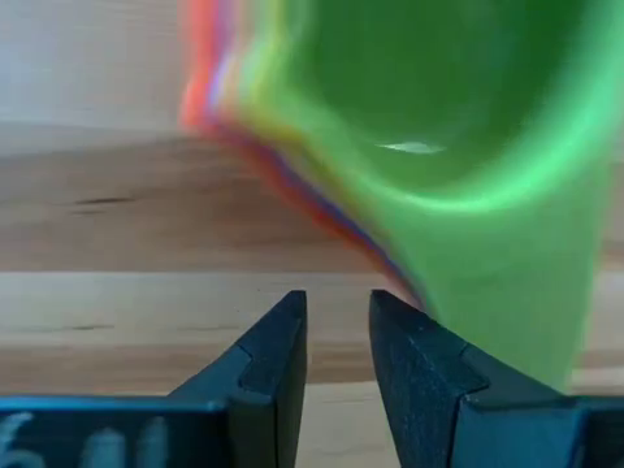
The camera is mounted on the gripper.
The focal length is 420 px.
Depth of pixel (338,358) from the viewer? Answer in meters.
about 0.157 m
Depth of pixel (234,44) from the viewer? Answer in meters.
about 0.123 m
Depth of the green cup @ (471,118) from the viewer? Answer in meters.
about 0.145 m
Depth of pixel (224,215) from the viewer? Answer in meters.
about 0.136 m
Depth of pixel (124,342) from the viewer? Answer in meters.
about 0.141 m
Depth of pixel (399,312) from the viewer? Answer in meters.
about 0.091 m
